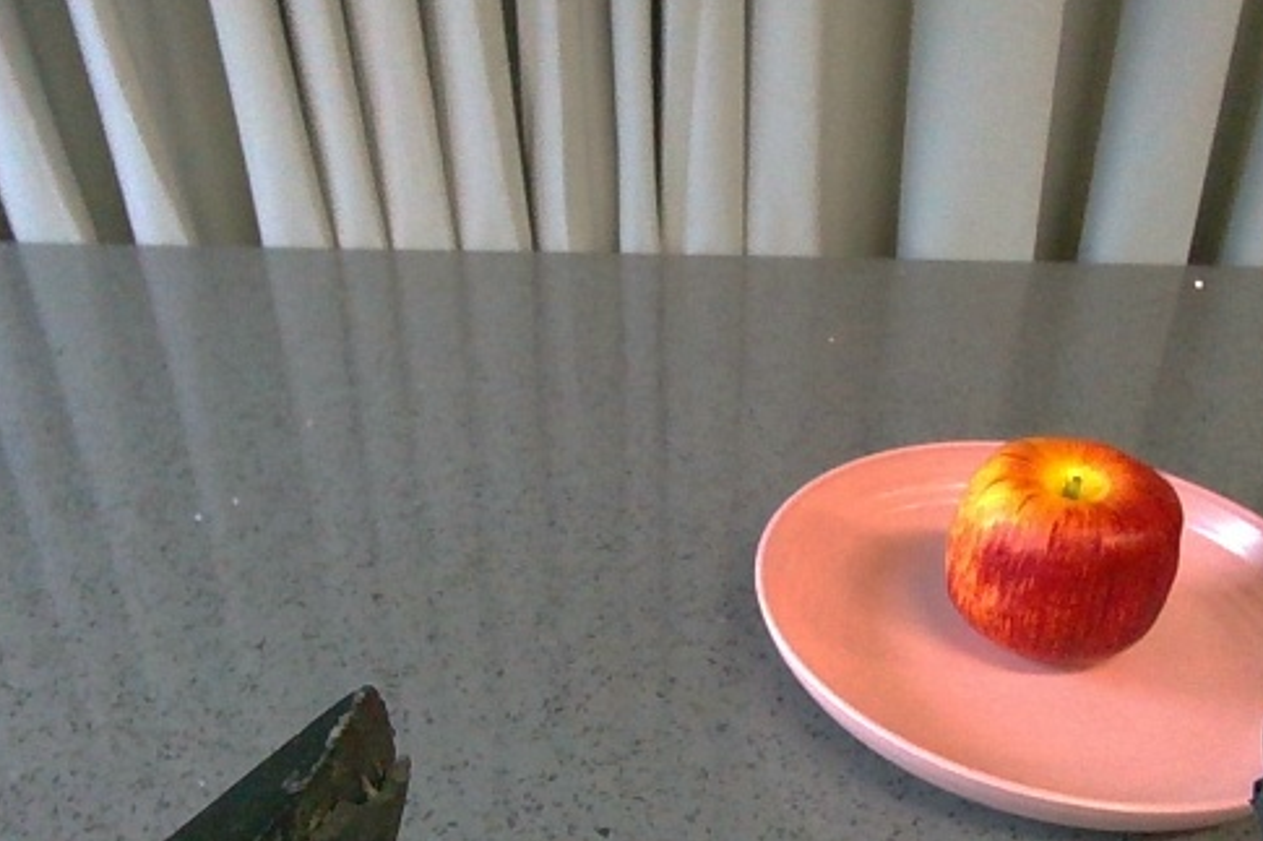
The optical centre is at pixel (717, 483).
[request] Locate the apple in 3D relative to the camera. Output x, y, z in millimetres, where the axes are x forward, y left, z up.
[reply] (301, -100, -19)
